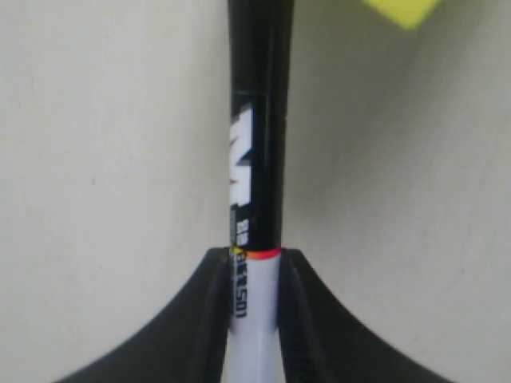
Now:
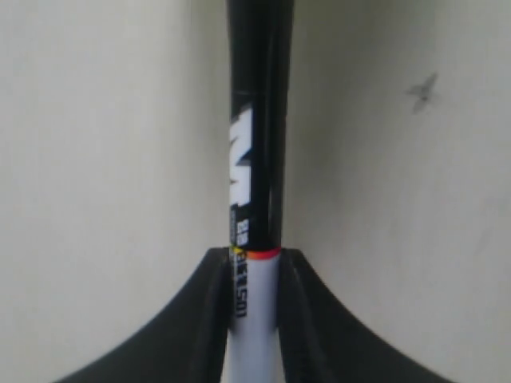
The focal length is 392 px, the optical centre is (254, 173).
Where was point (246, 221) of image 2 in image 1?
moved
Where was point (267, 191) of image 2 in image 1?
moved
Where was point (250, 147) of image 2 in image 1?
moved
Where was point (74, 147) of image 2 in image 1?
out of view
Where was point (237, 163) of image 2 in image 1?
moved
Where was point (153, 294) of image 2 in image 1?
out of view
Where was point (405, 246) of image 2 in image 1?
out of view
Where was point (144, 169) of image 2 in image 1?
out of view
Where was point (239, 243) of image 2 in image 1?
moved
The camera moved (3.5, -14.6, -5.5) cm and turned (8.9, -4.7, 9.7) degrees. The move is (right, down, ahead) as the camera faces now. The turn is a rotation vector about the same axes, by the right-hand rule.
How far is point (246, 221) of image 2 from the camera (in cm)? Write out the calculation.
Match in image 1: it moved, so can't triangulate
Depth ≈ 9.4 cm
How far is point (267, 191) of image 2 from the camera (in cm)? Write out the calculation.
Match in image 1: it moved, so can't triangulate
Depth ≈ 9.2 cm
